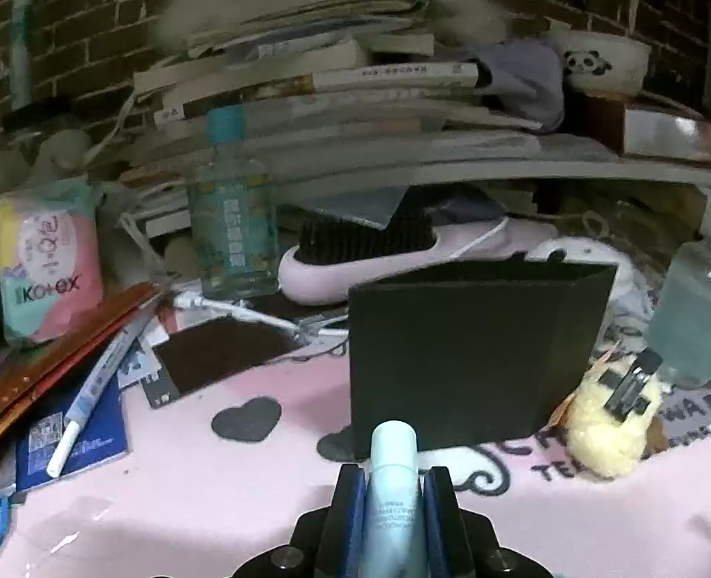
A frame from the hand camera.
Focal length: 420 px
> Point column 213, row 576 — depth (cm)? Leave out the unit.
9.8
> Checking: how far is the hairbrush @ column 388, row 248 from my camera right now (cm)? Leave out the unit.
23.8
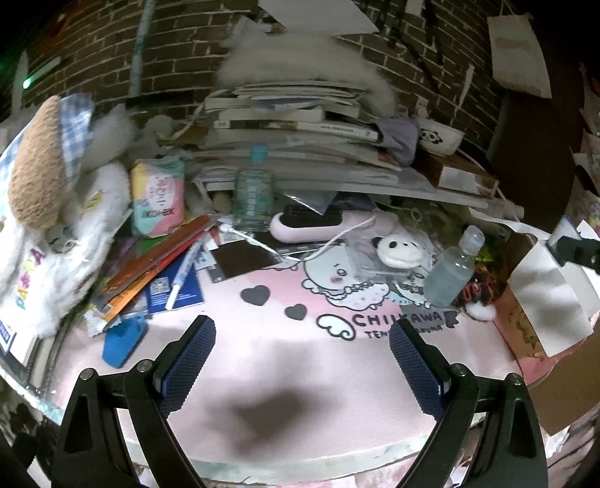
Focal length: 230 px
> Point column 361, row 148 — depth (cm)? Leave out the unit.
33.3
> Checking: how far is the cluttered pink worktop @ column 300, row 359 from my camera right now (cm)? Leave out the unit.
17.8
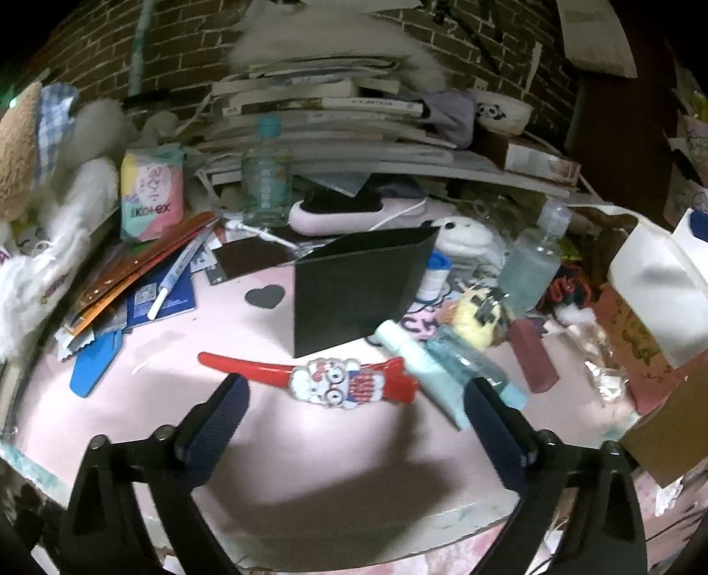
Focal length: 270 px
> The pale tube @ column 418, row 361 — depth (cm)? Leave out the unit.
15.2
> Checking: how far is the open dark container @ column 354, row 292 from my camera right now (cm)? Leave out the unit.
14.0
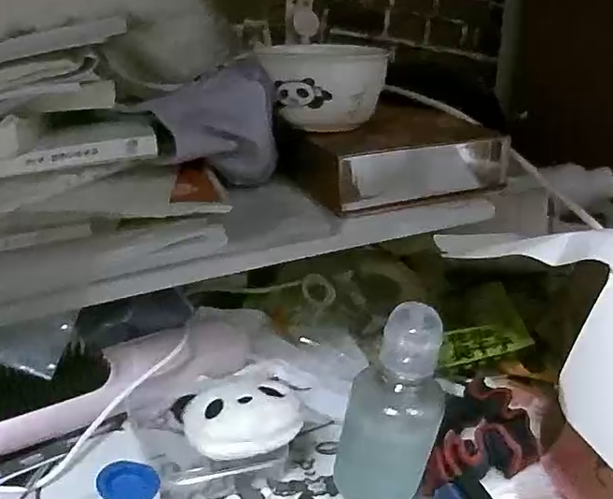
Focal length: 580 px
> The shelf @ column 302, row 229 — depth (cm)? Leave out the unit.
38.5
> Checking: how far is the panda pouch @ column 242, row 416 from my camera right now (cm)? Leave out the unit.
25.8
